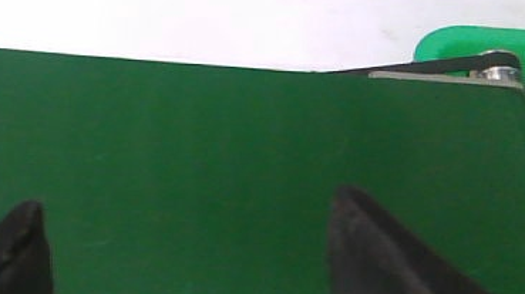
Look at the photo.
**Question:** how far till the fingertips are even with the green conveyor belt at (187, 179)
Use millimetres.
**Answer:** 183 mm.

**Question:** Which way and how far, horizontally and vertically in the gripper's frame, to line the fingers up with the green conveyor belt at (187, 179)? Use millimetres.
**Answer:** Left: 1 mm; down: 94 mm.

